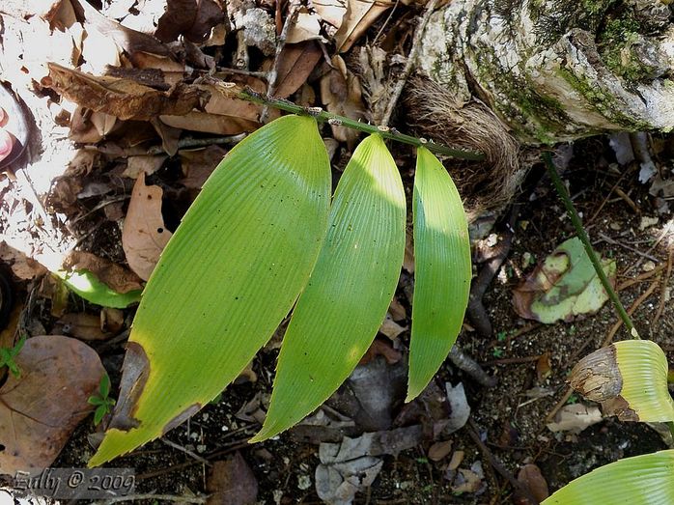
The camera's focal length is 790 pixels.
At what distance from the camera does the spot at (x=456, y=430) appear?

about 28.3 inches

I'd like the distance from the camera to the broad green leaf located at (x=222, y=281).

about 17.0 inches

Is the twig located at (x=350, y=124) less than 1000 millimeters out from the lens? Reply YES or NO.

YES

